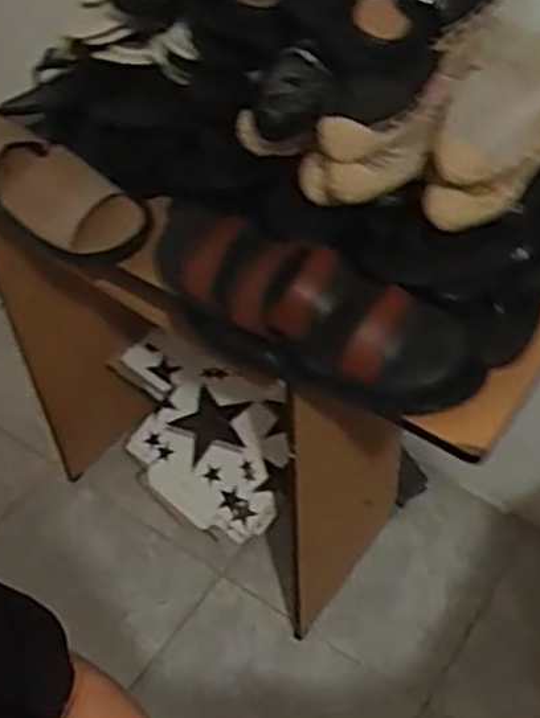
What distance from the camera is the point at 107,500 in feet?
5.541

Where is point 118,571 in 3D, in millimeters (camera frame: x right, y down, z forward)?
(-281, 396, 1626)

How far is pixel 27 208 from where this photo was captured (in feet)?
3.348

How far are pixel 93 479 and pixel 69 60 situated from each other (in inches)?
32.36

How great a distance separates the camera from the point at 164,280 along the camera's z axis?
96.8cm

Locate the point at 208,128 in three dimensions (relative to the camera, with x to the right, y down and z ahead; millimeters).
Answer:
(-72, -268, 1027)

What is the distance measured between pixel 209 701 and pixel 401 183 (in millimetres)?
977

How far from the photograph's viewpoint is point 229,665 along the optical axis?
1.486 meters

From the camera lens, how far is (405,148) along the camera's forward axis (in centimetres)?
83.9

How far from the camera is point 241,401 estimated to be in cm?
149.7

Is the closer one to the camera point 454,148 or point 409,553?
point 454,148

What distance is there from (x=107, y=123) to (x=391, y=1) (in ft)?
1.242

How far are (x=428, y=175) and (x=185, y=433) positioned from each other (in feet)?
2.391

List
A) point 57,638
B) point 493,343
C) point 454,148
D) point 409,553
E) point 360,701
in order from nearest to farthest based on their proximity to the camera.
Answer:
point 57,638, point 454,148, point 493,343, point 360,701, point 409,553

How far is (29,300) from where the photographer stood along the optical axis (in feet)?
5.136

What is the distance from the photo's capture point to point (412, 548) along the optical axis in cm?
161.6

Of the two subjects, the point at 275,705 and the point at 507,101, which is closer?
the point at 507,101

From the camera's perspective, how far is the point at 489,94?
2.815 ft

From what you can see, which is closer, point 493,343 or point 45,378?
point 493,343

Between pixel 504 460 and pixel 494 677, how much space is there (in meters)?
0.362

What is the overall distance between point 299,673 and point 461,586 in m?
0.335

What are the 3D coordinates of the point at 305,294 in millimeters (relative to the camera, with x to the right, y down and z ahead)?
(33, -60, 814)

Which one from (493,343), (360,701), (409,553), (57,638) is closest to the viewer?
(57,638)
